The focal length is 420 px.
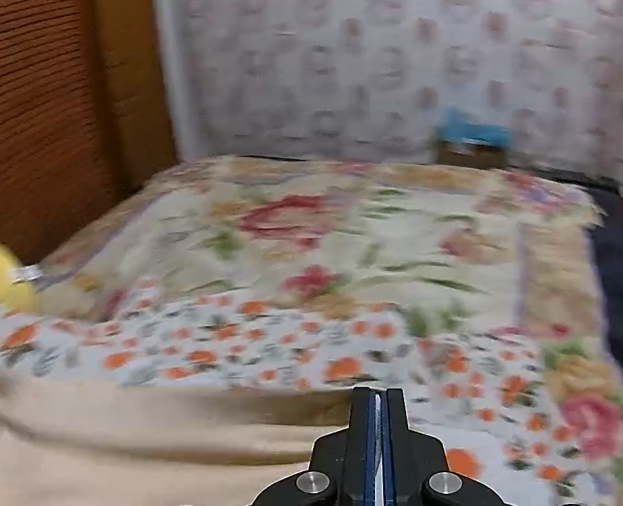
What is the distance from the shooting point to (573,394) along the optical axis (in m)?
0.486

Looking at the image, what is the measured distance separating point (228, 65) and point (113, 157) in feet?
3.219

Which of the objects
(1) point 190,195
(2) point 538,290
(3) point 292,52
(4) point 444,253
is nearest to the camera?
(2) point 538,290

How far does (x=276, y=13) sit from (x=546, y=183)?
1.444 metres

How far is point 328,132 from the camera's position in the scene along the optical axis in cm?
199.6

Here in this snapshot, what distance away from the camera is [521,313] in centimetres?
65.1

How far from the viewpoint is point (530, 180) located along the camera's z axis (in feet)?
3.671

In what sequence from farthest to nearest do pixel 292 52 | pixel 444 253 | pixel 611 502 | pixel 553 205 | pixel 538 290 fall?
pixel 292 52, pixel 553 205, pixel 444 253, pixel 538 290, pixel 611 502

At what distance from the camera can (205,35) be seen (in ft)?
6.341

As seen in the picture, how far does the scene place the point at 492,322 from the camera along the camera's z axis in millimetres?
638

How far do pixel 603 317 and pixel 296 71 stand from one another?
1.730m

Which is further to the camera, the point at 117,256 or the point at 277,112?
the point at 277,112

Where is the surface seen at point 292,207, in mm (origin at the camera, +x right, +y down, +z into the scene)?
(-52, -120, 1101)

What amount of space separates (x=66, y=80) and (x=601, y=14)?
76.74 inches

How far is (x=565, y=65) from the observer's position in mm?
1410

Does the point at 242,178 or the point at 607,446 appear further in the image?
the point at 242,178

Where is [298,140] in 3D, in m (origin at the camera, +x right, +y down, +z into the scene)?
(-0.077, -0.565, 2.074)

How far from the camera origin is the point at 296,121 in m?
2.027

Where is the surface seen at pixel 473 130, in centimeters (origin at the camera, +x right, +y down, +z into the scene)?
(67.4, -54.0, 165.8)

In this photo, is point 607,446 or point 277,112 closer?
point 607,446

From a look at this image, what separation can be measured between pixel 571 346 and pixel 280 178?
96.1 cm

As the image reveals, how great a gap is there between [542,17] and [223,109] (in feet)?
5.268

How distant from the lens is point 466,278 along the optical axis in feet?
2.480
